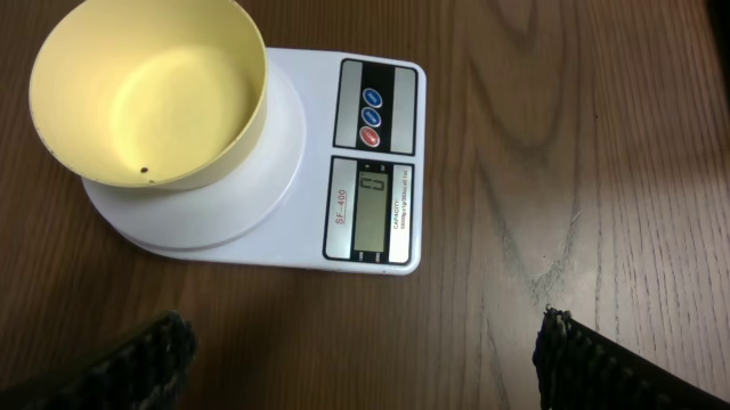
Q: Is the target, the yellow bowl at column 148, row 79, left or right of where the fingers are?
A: Left!
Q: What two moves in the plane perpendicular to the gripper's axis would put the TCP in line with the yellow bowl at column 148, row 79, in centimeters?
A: Move the gripper 13.6 centimeters left and 4.2 centimeters up.
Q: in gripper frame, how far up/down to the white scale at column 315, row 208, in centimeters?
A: Go 3.4 centimeters down.
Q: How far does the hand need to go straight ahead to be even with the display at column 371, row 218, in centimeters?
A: It's 14.0 centimeters.
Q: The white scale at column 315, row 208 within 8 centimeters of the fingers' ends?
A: no
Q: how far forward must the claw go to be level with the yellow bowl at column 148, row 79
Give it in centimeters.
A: Around 16.9 centimeters to go.
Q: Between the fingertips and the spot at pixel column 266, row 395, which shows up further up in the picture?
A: The fingertips are further up in the picture.
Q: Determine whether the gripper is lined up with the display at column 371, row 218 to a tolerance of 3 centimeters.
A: no
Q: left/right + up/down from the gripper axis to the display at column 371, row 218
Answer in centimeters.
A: In the end effector's frame, pointing the fingers straight at the display at column 371, row 218 calls for a shift of 0.3 centimeters right and 4.0 centimeters down.
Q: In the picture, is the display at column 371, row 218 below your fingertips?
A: No.
